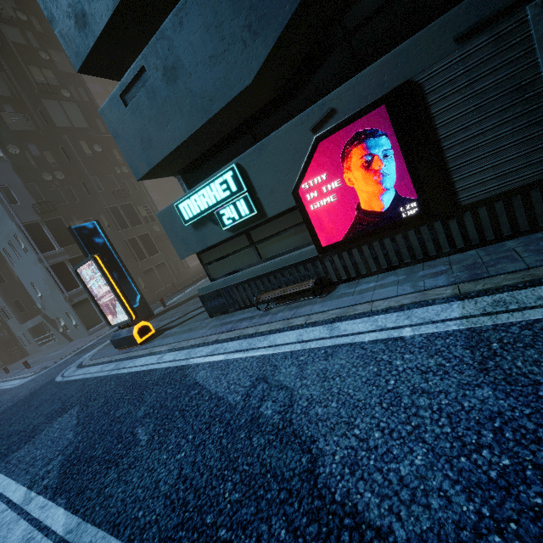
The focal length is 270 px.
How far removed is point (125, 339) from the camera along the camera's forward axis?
9.55 m

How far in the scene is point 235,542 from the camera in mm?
2098

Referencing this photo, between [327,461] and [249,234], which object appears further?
[249,234]

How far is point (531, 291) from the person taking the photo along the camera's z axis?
127 inches

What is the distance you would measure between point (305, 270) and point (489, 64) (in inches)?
176

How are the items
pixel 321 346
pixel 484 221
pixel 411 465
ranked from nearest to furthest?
1. pixel 411 465
2. pixel 321 346
3. pixel 484 221

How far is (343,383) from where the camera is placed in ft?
10.4

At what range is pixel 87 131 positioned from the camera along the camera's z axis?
912 inches

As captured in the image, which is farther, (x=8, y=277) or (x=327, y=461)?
(x=8, y=277)

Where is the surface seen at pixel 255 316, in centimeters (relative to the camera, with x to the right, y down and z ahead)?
(-39, 110, 672)

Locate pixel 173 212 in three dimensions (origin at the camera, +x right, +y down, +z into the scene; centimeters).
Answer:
(-271, -163, 752)

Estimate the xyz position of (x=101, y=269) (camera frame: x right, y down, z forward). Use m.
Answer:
(-5.60, -0.07, 8.95)

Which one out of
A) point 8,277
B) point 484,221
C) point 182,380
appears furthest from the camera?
point 8,277

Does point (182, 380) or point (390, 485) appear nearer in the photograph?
point (390, 485)

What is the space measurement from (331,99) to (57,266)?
70.2 ft

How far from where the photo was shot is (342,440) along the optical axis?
2.50 m

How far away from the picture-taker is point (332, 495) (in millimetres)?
2094

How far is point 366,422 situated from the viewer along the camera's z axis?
255cm

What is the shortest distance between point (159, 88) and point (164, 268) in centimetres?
2122

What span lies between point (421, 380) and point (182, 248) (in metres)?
6.83

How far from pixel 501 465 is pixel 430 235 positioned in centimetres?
394

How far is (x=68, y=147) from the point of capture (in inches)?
846

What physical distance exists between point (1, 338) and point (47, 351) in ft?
40.3
